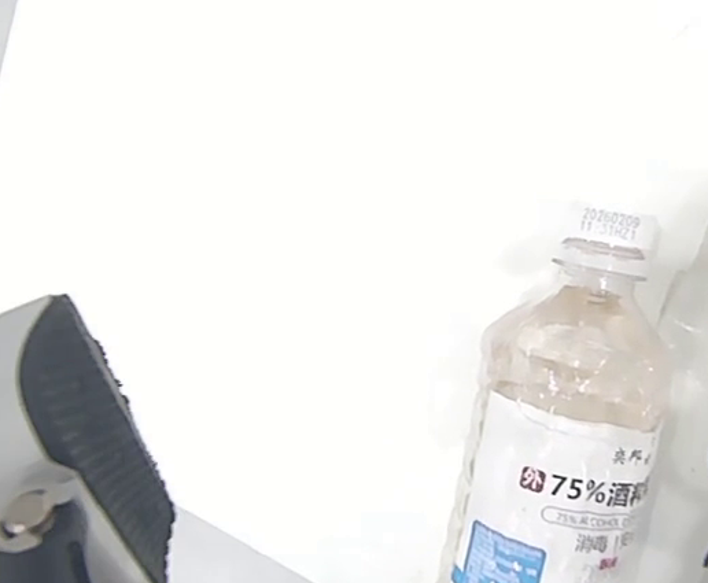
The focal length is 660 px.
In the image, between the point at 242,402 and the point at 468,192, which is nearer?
the point at 468,192

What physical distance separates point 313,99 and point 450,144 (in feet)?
0.195

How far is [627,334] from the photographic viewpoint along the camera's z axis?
0.198m

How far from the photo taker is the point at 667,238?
0.230m

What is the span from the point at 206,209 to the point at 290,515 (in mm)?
143

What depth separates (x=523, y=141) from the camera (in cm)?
24.3

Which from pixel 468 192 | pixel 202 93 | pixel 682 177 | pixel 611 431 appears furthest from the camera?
pixel 202 93

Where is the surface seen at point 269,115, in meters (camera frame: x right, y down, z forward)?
(-0.034, -0.072, 0.277)

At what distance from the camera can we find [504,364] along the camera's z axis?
0.675ft

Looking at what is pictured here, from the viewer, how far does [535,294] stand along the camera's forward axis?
24.7 cm

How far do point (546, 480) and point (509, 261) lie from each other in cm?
9.0

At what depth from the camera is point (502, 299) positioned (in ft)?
0.833

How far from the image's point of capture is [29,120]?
319 mm

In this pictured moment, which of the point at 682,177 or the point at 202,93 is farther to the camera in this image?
the point at 202,93

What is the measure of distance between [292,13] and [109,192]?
0.383ft

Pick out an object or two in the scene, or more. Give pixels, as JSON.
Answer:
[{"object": "clear alcohol bottle", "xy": [550, 495]}]

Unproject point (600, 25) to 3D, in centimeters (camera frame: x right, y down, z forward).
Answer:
(8.7, -9.5, 22.8)

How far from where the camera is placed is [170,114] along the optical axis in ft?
0.961
